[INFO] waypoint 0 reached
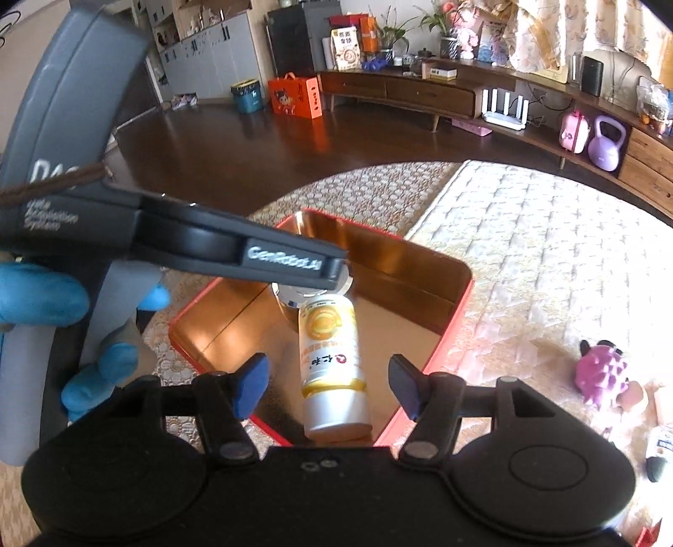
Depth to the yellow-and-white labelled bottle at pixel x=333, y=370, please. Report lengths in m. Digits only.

0.197

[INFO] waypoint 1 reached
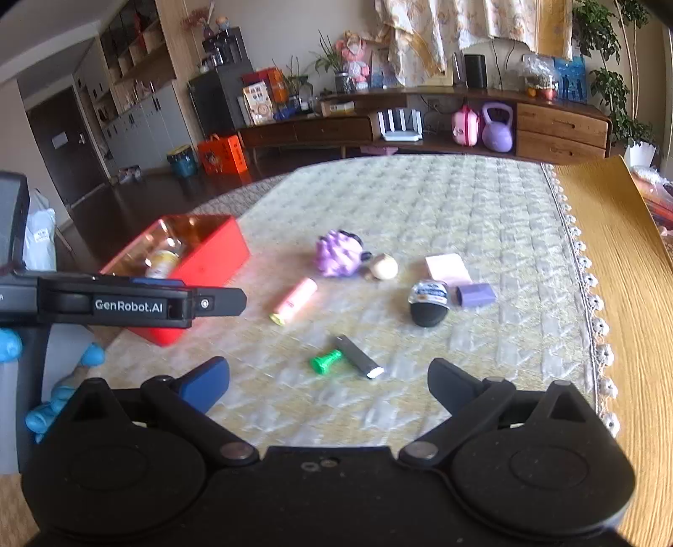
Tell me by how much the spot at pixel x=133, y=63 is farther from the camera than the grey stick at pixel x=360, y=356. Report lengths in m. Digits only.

2.069

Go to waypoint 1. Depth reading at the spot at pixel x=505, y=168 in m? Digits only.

0.493

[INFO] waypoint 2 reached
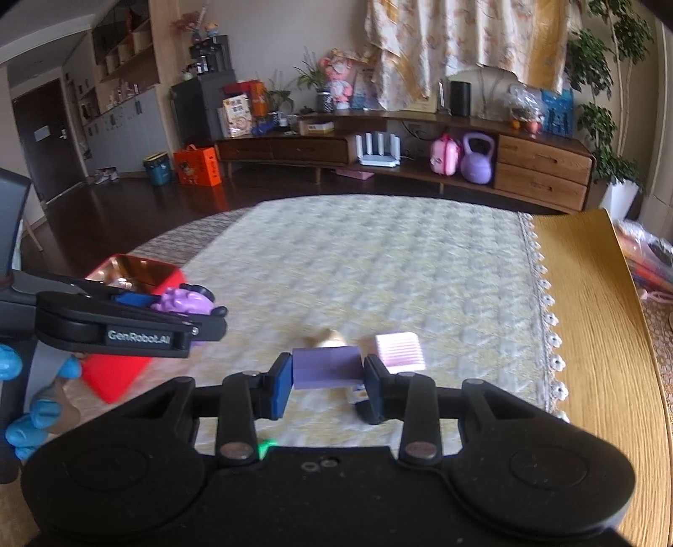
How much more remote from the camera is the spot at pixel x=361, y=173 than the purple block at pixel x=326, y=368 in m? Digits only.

1.817

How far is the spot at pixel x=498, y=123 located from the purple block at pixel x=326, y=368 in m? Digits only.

1.761

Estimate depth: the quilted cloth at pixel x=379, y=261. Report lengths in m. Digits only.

0.428

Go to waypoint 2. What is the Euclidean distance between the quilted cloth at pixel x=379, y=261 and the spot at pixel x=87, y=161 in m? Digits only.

5.525

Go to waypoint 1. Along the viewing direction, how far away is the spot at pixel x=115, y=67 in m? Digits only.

2.542

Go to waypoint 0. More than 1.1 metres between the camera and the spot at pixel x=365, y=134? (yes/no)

Yes.

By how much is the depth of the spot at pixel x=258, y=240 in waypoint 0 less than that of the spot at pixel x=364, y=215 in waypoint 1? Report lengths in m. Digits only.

0.340

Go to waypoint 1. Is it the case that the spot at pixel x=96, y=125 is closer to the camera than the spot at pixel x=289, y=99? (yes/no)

No.

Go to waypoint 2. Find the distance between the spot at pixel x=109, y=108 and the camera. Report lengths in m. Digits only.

2.784

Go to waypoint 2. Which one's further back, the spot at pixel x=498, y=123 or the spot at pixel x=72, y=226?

spot at pixel x=72, y=226

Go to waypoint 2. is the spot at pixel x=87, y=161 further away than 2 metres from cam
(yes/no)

Yes.

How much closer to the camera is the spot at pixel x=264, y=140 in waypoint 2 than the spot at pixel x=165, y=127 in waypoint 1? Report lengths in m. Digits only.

0.706

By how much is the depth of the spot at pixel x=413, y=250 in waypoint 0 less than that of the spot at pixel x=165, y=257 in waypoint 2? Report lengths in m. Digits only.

0.261

